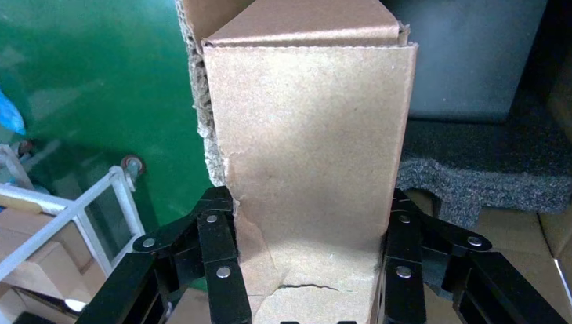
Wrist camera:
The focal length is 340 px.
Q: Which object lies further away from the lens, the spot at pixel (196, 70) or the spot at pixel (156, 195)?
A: spot at pixel (156, 195)
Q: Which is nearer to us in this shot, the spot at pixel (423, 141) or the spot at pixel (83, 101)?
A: spot at pixel (423, 141)
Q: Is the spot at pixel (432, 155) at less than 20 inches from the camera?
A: Yes.
